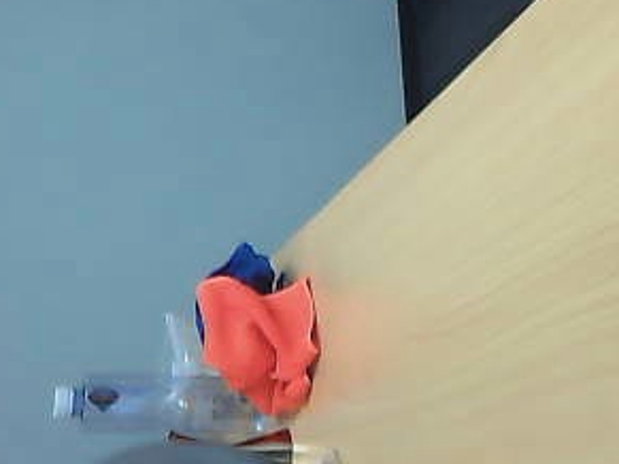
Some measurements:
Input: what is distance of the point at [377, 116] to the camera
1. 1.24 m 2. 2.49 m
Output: 2.
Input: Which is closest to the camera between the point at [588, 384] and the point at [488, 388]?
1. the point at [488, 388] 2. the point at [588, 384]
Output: 2.
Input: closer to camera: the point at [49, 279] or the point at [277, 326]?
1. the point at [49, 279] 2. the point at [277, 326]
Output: 2.
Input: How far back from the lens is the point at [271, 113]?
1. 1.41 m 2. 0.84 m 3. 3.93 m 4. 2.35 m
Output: 4.
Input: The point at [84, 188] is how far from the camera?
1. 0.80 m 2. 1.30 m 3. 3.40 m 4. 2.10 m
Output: 4.
